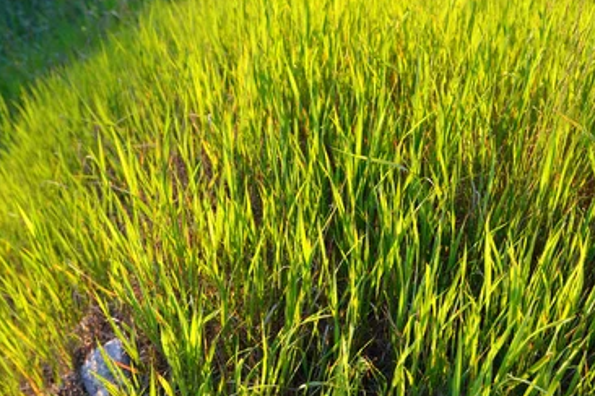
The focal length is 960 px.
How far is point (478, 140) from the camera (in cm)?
120.5
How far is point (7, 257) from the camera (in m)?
1.494
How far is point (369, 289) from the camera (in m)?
1.100
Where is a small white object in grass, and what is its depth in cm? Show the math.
Pixel: (104, 369)
Edge pixels: (90, 395), (119, 340)
Size in pixels = √((119 - 90)² + (395 - 340)²) = 62 px
Physical size ≈ 8.0 cm
Distance = focal length · physical size / size in pixels = 960 · 8.0 / 62 = 123.9 cm
